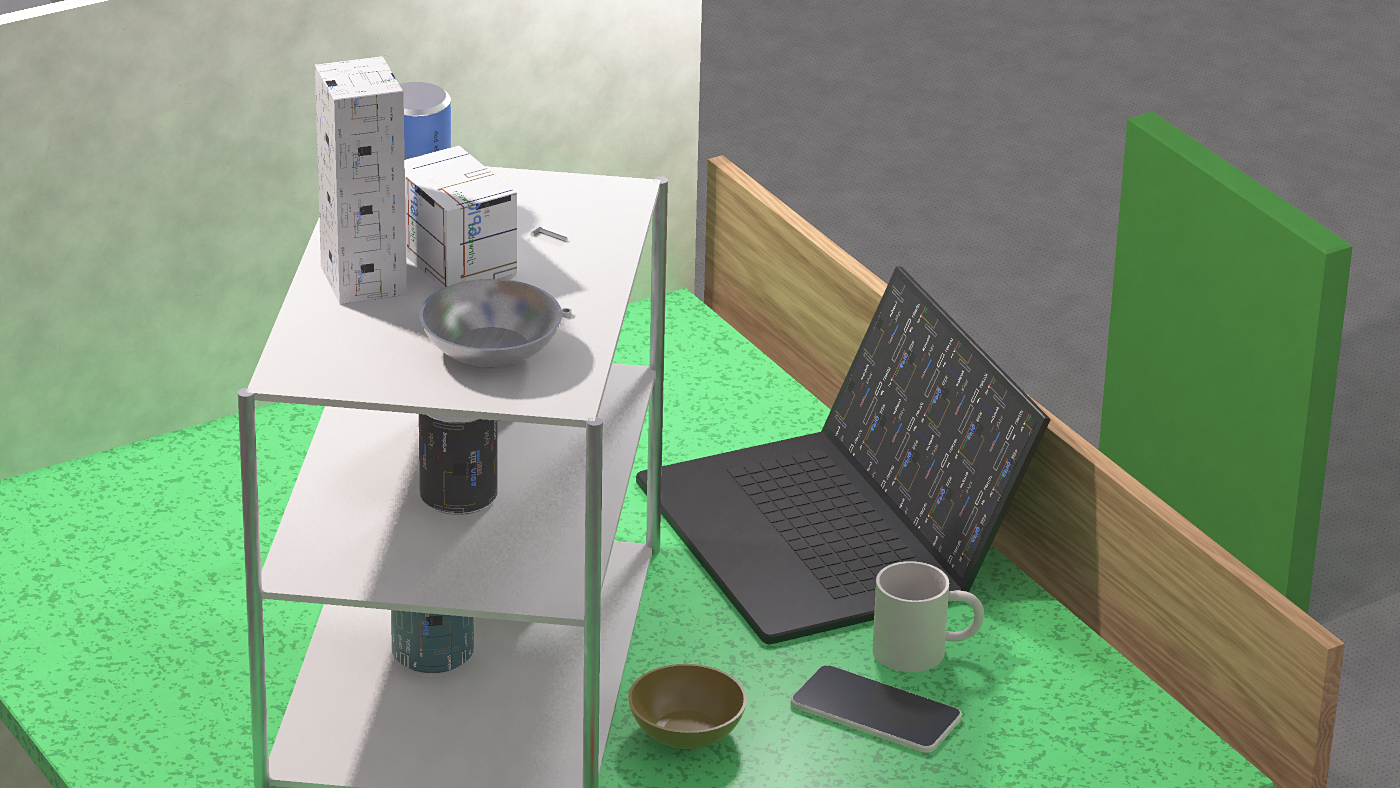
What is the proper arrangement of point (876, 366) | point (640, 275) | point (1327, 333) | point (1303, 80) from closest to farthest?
point (876, 366) < point (640, 275) < point (1327, 333) < point (1303, 80)

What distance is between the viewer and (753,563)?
13.676 feet

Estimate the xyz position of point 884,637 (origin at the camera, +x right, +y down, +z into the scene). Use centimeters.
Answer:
(18.3, 24.1, 402.3)

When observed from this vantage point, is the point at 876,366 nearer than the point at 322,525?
No

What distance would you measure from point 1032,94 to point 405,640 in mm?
3427

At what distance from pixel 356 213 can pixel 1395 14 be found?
415.6cm

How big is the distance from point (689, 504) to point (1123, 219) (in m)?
1.729

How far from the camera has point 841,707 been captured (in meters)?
3.962

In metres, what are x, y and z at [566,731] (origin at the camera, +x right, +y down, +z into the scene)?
(-0.129, 0.325, 3.918)

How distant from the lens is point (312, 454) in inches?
154.96

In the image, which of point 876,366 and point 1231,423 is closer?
point 876,366

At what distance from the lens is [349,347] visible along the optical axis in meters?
3.693

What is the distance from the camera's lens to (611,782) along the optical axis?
3.863m

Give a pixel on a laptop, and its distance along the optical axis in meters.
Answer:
(864,478), 4.312 meters

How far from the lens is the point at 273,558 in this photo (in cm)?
377.9

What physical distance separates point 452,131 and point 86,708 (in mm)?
811

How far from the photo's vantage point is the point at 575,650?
13.239 feet

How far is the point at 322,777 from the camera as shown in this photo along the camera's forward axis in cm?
384.6
